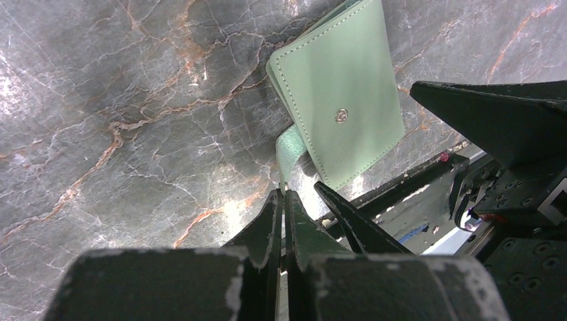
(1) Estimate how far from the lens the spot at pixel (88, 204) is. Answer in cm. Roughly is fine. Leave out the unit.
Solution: 13
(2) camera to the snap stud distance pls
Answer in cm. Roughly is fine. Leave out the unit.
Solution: 17
